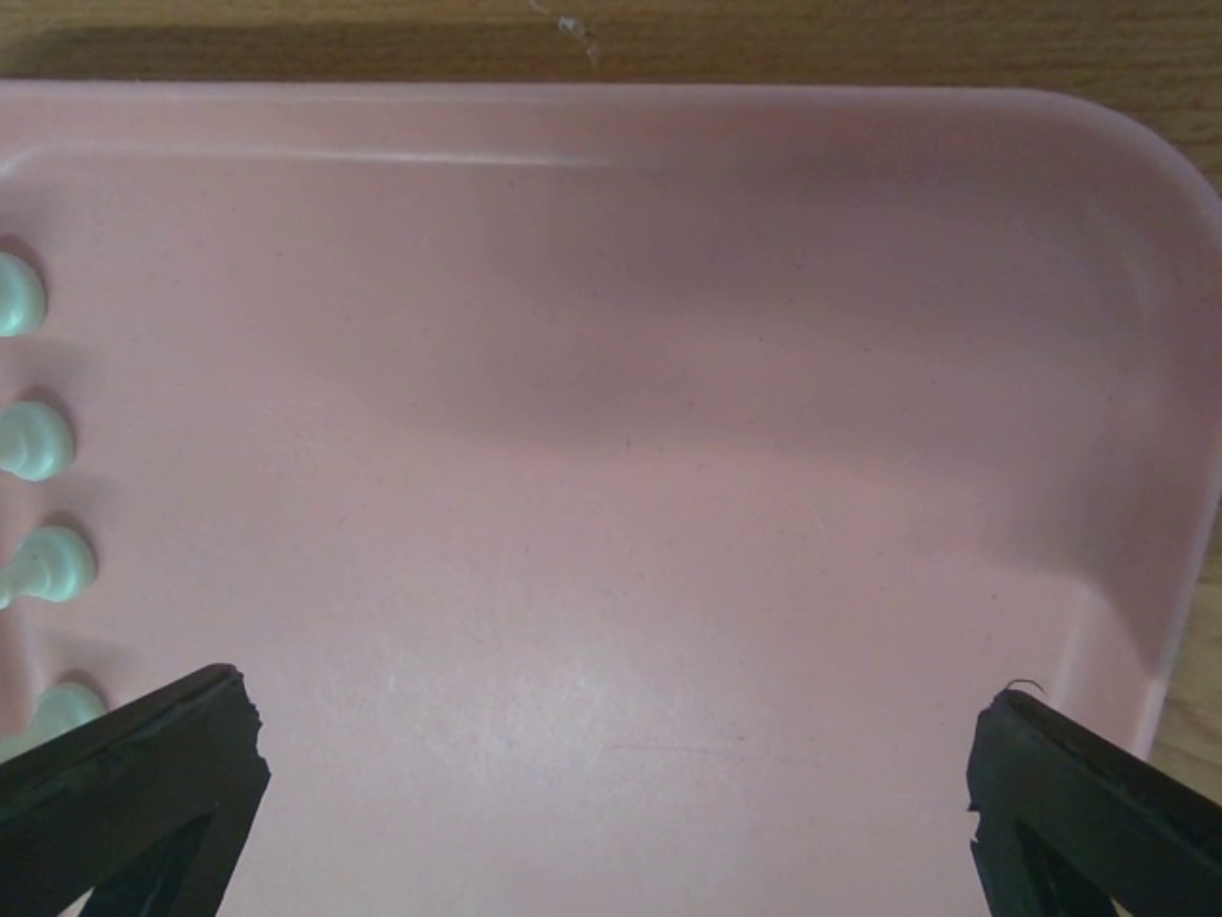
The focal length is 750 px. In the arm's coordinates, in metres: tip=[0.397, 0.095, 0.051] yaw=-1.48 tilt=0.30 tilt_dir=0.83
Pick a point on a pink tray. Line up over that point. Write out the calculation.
Pink tray: at (621, 463)
Spot straight below the gripper: (665, 604)
Error right in the image ~ -0.009 m
Error up in the image ~ 0.026 m
Image right, in the arm's axes = (cos(yaw), sin(yaw)) = (cos(-1.48), sin(-1.48)) = (0.091, -0.996)
Image up, in the arm's axes = (-sin(yaw), cos(yaw)) = (0.996, 0.091)
Move = error right * image right + error up * image up = -0.009 * (0.091, -0.996) + 0.026 * (0.996, 0.091) = (0.025, 0.011) m
New position = tip + move = (0.397, 0.095) + (0.025, 0.011) = (0.422, 0.106) m
Distance to move = sqrt(0.025**2 + 0.011**2) = 0.027 m
Lined up to begin with (within 0.02 m)? 0.027 >= 0.02, so no
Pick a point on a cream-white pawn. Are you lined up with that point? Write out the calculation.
Cream-white pawn: at (52, 564)
Spot straight below the gripper: (665, 604)
Error right in the image ~ -0.123 m
Error up in the image ~ 0.000 m
Image right, in the arm's axes = (cos(yaw), sin(yaw)) = (cos(-1.48), sin(-1.48)) = (0.091, -0.996)
Image up, in the arm's axes = (-sin(yaw), cos(yaw)) = (0.996, 0.091)
Move = error right * image right + error up * image up = -0.123 * (0.091, -0.996) + 0.000 * (0.996, 0.091) = (-0.011, 0.123) m
New position = tip + move = (0.397, 0.095) + (-0.011, 0.123) = (0.386, 0.218) m
Distance to move = sqrt((-0.011)**2 + 0.123**2) = 0.123 m
Lined up (within 0.02 m)? 0.123 >= 0.02, so no
